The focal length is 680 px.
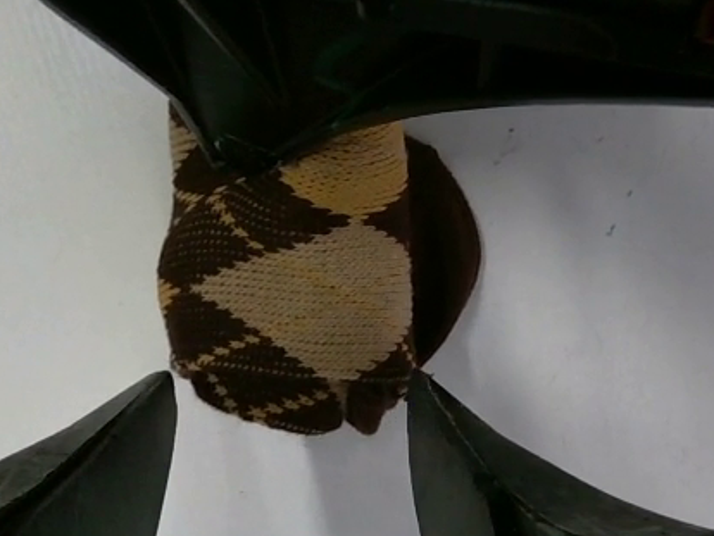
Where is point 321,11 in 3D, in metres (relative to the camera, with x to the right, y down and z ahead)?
(-0.005, -0.037, 0.100)

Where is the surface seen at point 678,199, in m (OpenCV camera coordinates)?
(0.079, -0.017, 0.173)

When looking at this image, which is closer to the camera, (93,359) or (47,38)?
(47,38)

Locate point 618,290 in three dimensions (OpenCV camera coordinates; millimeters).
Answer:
(68, 6, 180)

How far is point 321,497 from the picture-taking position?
0.205 metres

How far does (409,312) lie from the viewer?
0.158 meters

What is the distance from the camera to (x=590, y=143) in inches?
6.81

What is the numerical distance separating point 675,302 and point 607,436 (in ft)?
0.135

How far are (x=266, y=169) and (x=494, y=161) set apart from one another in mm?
63

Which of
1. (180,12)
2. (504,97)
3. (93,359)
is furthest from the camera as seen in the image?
(93,359)

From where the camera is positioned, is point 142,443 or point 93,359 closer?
point 142,443

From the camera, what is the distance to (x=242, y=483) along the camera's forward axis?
0.208m

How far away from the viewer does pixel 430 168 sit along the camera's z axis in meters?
0.175

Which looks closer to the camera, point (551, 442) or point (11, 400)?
point (551, 442)

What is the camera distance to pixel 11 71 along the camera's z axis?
7.37 inches

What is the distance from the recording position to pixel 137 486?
115mm

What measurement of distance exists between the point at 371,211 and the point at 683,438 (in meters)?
0.112

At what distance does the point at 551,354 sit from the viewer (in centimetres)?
18.6

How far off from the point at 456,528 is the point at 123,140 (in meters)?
0.141

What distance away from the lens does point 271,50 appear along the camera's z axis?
0.112 m

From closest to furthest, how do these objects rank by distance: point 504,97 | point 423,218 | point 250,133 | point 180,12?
point 504,97 → point 180,12 → point 250,133 → point 423,218

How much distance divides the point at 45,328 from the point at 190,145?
0.289ft

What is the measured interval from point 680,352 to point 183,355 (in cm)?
12.8
